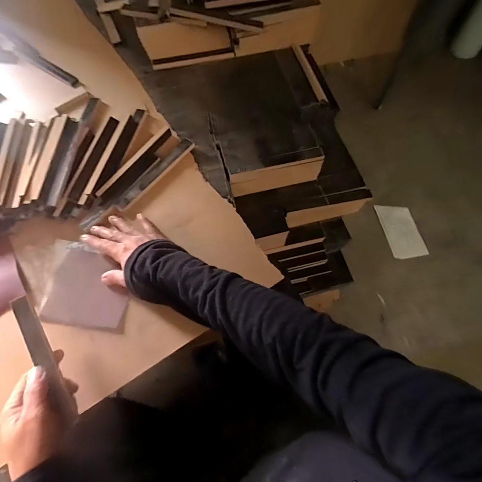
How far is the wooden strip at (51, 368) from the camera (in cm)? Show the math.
Opposite edges: (17, 298), (73, 425)
Real size ≈ 16.7 cm
Size in the image = √((73 − 17)² + (425 − 298)²) = 139 px
Focal length ≈ 290 px
Distance = focal length × real size / size in the image = 290 × 16.7 / 139 = 34.8 cm
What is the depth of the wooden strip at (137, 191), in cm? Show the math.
Opposite edges: (82, 230), (192, 143)
Real size ≈ 23.6 cm
Size in the image = √((192 − 82)² + (230 − 143)²) = 140 px
Distance = focal length × real size / size in the image = 290 × 23.6 / 140 = 48.9 cm
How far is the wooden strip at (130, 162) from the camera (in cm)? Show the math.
Opposite edges: (169, 128), (101, 198)
Real size ≈ 16.9 cm
Size in the image = √((169 − 101)² + (198 − 128)²) = 98 px
Distance = focal length × real size / size in the image = 290 × 16.9 / 98 = 50.0 cm
